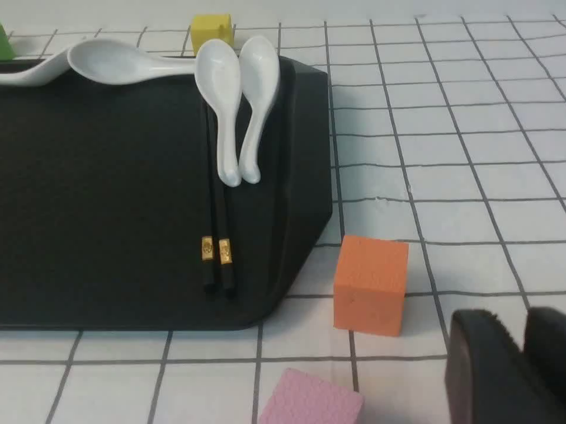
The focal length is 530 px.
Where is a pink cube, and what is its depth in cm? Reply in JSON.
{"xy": [311, 400], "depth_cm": 21.9}
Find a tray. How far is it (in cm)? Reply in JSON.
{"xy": [51, 206], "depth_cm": 36.9}
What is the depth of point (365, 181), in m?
0.378
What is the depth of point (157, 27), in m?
0.574
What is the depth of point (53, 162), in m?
0.406
